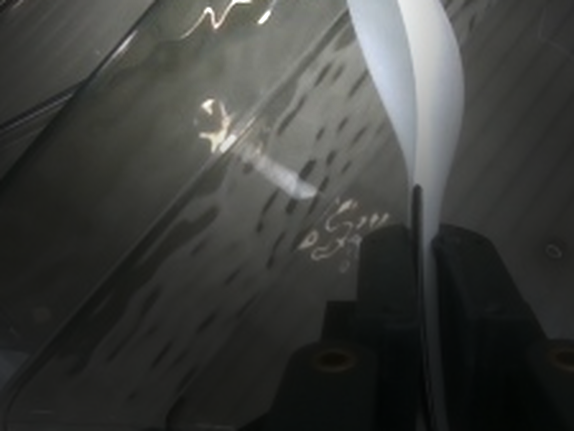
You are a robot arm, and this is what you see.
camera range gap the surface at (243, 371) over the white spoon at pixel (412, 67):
104 mm
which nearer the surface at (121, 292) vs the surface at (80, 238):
the surface at (121, 292)
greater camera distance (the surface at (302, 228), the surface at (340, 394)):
the surface at (302, 228)
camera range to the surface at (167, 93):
172 mm
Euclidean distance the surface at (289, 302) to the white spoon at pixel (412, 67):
123 mm
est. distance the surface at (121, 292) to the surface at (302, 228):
77 mm
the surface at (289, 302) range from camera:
195 mm
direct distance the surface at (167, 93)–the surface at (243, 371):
93 mm
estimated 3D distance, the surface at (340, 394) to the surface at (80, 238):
131 mm
